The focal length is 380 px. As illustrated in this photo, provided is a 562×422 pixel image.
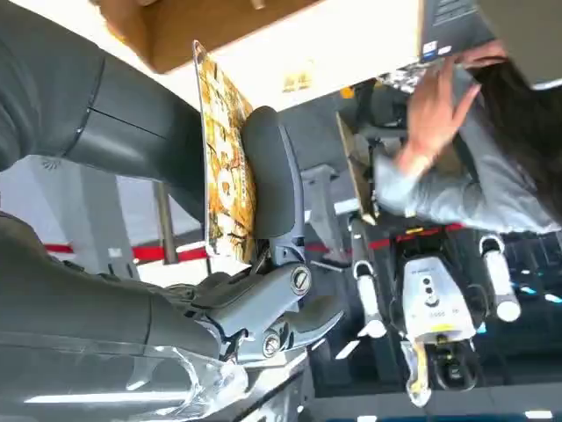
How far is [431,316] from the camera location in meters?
1.751

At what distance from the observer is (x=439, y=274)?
5.809ft

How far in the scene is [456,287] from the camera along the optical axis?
68.23 inches

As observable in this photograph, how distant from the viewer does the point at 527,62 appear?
0.249 m

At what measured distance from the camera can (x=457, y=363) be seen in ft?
5.909

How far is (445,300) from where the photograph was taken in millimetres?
1740

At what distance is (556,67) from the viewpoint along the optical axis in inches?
9.28

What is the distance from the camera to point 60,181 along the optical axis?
1.208 metres
